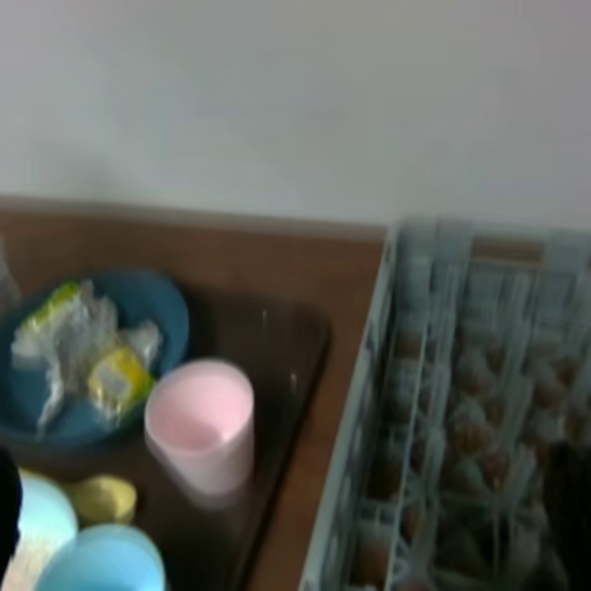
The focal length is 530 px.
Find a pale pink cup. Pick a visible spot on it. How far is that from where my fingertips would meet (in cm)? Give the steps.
Where the fingertips would meet: at (269, 488), depth ≈ 9.5 cm
Pale pink cup: at (201, 401), depth ≈ 40.9 cm
Forward = object depth − fingertip depth = 40.9 − 9.5 = 31.4 cm
Right of the fingertips ≈ -5.3 cm
Down from the fingertips ≈ 4.9 cm
Total distance = √(forward² + right² + down²) = √(31.4² + (-5.3)² + 4.9²) = 32.2 cm
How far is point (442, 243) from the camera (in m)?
0.485
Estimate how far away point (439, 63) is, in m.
0.498
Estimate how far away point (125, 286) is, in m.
0.555
